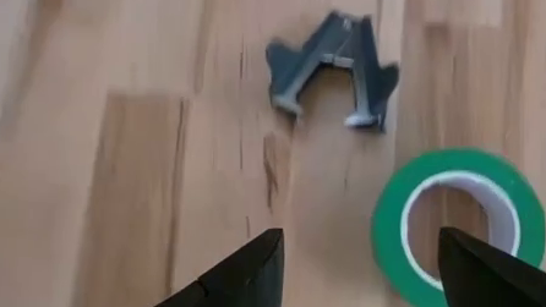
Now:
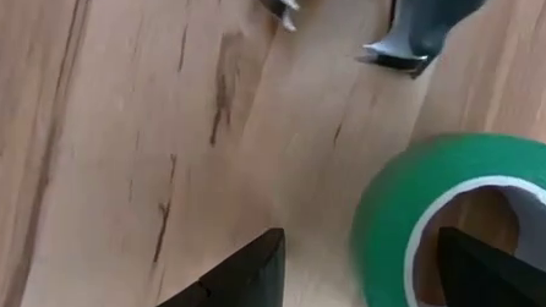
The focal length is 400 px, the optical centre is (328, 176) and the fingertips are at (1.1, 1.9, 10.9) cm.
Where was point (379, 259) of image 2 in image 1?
[387, 243]
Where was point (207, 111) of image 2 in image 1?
[263, 188]
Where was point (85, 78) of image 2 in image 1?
[187, 188]
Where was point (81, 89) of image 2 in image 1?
[186, 196]
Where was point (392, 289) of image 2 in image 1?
[398, 259]
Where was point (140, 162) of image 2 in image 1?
[227, 230]
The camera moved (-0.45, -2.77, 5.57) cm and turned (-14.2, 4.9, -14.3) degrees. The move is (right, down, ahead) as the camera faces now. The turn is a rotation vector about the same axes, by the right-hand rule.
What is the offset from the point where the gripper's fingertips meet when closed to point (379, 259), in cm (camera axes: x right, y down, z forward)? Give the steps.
Match in image 1: (387, 243)
Lens distortion: small
Without the rotation = (387, 243) rotated by (14.2, -4.9, 14.3) degrees = (346, 152)
Parallax in y = 152 - 259 = -107 px
Pixels from centre = 152 - 176 = -24 px
Depth = (focal length * move down - pixels from centre * move ahead) / parallax = (400 * (-2.77) - (-24) * 5.57) / (-107) = (-1108 - (-133.68)) / (-107) = -974.32 / (-107) = 9.1 cm
Right of the camera = (x - centre x) * depth / focal length = (379 - 328) * 9.1 / 400 = 1.2 cm
Down from the camera = (y - centre y) * depth / focal length = (259 - 176) * 9.1 / 400 = 1.9 cm
From the fingertips = (right, down, depth) - fingertips = (1.2, 1.9, 9.1) - (1.1, 1.9, 10.9) = (0.1, 0.0, -1.8) cm
Between the fingers? yes
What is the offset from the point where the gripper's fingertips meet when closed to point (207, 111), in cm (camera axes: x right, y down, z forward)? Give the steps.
Match in image 1: (263, 188)
Lens distortion: small
Without the rotation = (263, 188) rotated by (14.2, -4.9, 14.3) degrees = (237, 66)
Parallax in y = 66 - 111 = -45 px
Pixels from centre = 66 - 176 = -110 px
Depth = (focal length * move down - pixels from centre * move ahead) / parallax = (400 * (-2.77) - (-110) * 5.57) / (-45) = (-1108 - (-612.7)) / (-45) = -495.3 / (-45) = 11.0 cm
Right of the camera = (x - centre x) * depth / focal length = (207 - 328) * 11.0 / 400 = -3.3 cm
Down from the camera = (y - centre y) * depth / focal length = (111 - 176) * 11.0 / 400 = -1.8 cm
From the fingertips = (right, down, depth) - fingertips = (-3.3, -1.8, 11.0) - (1.1, 1.9, 10.9) = (-4.4, -3.7, 0.1) cm
Between the fingers? no
